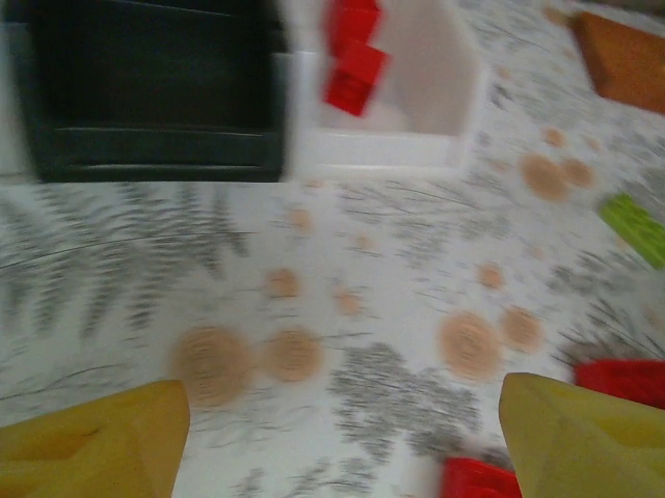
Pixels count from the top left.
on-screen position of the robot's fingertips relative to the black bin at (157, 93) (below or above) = below
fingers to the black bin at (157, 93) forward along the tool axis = 20 centimetres
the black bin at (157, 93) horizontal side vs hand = left
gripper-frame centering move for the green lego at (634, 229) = right: 23 centimetres; down: 5 centimetres
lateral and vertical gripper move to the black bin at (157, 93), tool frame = left: 12 centimetres; up: 5 centimetres
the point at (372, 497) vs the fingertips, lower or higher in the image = lower
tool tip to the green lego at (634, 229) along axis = 23 centimetres
